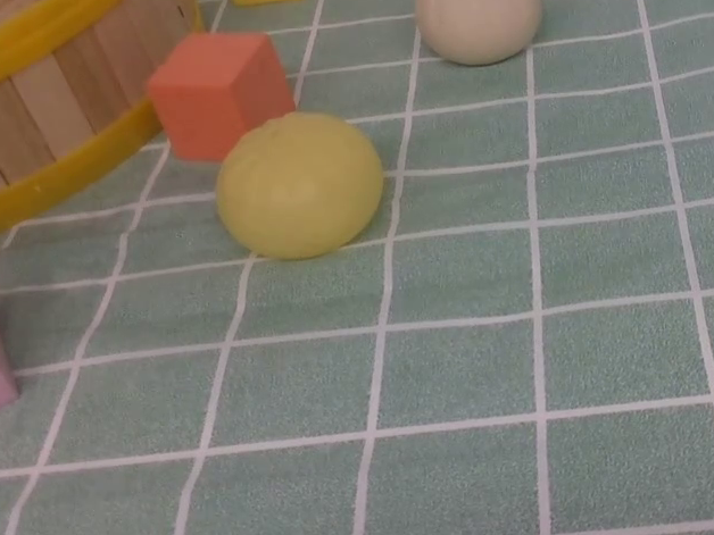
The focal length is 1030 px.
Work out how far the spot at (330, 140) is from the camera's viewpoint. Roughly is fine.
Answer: About 35 cm.
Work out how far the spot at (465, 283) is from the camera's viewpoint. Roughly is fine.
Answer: About 33 cm.
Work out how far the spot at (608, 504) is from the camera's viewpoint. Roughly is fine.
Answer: About 25 cm.
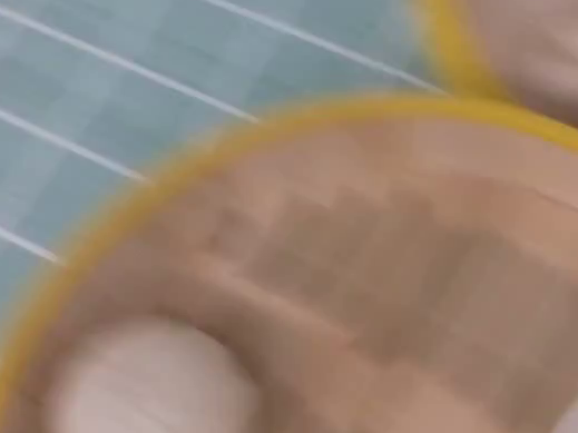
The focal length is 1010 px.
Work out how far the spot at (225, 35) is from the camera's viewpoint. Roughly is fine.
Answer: About 44 cm.
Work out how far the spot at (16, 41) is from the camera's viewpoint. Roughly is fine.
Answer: About 49 cm.
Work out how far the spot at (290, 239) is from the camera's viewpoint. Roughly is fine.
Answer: About 31 cm.
